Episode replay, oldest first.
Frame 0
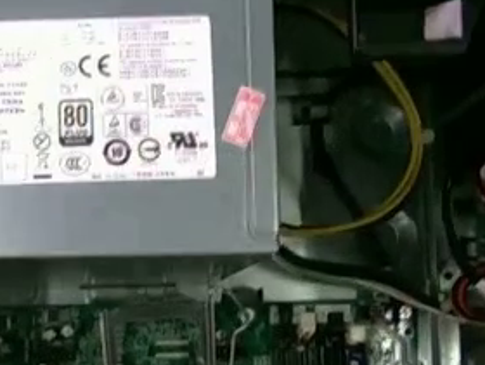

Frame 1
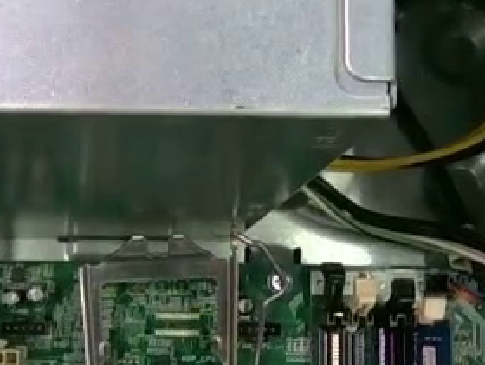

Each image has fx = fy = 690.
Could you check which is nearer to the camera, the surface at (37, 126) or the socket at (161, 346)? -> the surface at (37, 126)
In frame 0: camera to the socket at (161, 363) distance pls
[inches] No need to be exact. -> 12 inches
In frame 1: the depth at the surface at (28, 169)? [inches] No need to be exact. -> 5 inches
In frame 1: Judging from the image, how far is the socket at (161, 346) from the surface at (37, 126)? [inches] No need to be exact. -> 6 inches
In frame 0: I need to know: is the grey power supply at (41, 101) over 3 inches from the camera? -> yes
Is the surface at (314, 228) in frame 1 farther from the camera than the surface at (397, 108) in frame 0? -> no
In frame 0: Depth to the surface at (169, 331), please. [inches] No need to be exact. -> 12 inches
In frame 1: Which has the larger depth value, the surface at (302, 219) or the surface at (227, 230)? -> the surface at (302, 219)
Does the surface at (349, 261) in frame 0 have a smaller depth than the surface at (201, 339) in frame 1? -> no
